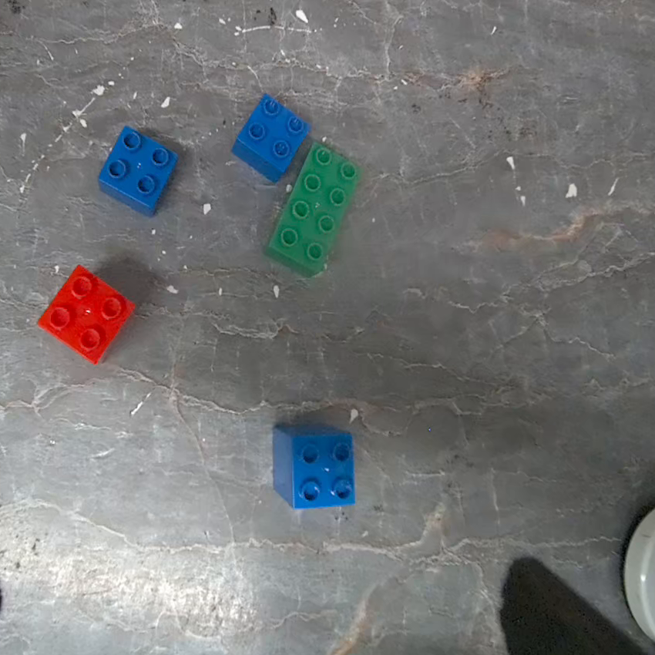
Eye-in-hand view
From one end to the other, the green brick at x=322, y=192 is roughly 6.7 centimetres.
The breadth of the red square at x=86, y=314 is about 3.2 centimetres.
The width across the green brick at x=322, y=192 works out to 3.1 centimetres.
